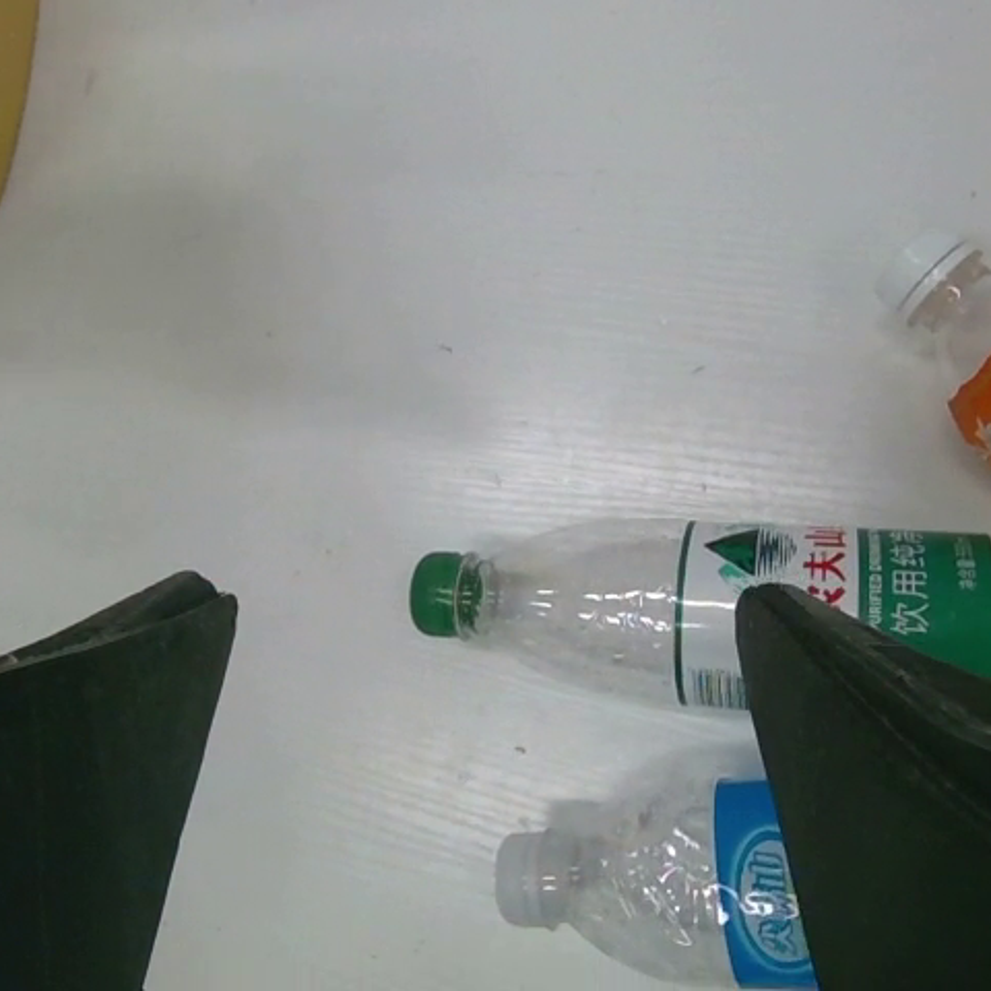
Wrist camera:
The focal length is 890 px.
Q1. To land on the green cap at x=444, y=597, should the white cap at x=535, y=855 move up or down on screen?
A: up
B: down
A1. A

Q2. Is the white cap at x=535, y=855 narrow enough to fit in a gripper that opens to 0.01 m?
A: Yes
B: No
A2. B

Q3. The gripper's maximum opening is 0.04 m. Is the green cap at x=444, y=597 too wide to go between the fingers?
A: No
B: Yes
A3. A

